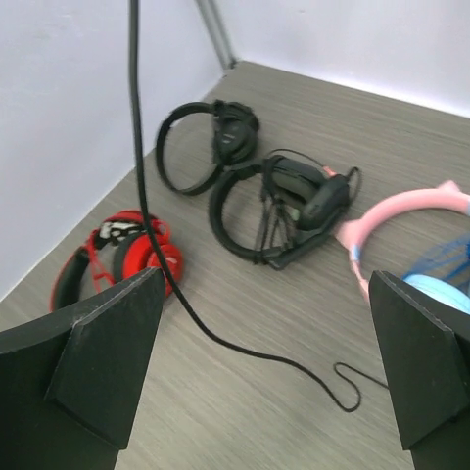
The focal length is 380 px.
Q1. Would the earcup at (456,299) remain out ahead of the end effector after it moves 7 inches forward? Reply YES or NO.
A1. NO

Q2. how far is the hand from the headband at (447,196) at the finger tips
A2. 15.3 inches

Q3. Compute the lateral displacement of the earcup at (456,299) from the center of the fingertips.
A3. right by 6.8 inches

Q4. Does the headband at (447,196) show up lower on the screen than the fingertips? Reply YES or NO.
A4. NO

